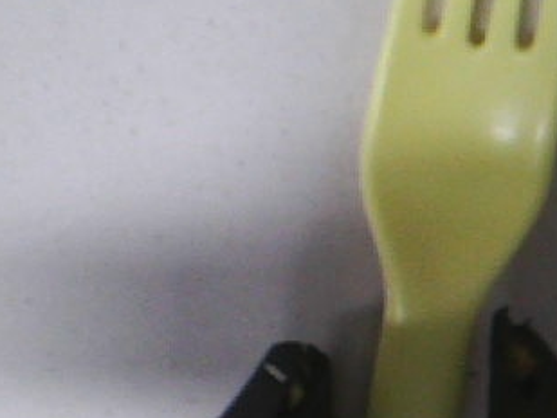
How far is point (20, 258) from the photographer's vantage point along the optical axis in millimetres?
136

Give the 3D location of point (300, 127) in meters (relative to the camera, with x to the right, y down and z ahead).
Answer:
(0.003, -0.011, 0.123)

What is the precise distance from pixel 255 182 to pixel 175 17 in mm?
25

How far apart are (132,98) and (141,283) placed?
27 millimetres

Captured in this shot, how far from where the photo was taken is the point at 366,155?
114 millimetres

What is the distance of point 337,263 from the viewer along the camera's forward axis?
0.126 meters

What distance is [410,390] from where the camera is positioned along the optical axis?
11.4 centimetres

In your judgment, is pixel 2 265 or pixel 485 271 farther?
pixel 2 265

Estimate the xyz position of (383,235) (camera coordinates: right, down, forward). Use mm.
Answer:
(14, 3, 115)

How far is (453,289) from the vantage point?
11.3 cm

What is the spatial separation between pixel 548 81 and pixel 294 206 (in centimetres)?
4.0

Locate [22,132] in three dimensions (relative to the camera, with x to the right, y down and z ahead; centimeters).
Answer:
(-3.6, -1.1, 13.1)

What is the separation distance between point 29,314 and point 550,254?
0.076 m

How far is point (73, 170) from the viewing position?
0.131 m

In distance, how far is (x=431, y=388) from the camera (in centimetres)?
11.4

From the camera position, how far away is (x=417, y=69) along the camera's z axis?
0.361ft

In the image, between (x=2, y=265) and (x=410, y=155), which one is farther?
(x=2, y=265)

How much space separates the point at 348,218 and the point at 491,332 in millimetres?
25

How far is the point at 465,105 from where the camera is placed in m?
0.109

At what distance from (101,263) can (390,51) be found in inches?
2.10
